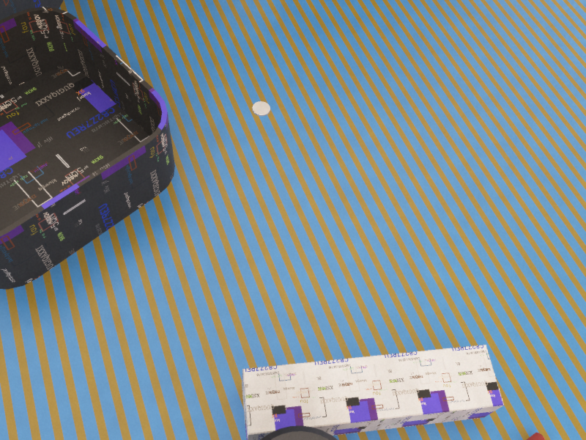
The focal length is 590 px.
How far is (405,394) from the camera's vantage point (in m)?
0.433

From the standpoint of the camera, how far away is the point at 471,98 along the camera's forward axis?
650 millimetres

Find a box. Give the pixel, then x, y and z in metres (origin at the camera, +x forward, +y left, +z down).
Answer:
(371, 391), at (0.432, -0.058, 0.125)

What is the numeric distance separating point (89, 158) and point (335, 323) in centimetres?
27.8

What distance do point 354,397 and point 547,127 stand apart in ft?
1.263

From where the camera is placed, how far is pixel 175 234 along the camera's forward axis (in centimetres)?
53.1

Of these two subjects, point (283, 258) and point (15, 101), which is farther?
point (15, 101)

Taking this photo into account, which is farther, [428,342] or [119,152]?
[119,152]

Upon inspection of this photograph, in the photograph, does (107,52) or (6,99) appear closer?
(107,52)

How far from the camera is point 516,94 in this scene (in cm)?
65.9

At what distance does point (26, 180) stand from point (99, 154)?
6.9cm

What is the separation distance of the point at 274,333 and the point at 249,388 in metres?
0.074

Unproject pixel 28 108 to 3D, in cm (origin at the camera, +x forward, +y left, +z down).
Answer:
(58.5, 26.1, -11.0)

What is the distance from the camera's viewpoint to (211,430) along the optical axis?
0.448m

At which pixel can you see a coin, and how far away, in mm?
(261,108), 612 mm

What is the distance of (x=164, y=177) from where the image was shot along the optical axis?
1.774 feet

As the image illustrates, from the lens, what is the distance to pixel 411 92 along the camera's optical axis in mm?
647

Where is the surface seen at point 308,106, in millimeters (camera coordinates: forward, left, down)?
(622, -16, -119)

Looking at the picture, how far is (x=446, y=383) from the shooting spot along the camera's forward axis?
0.440m
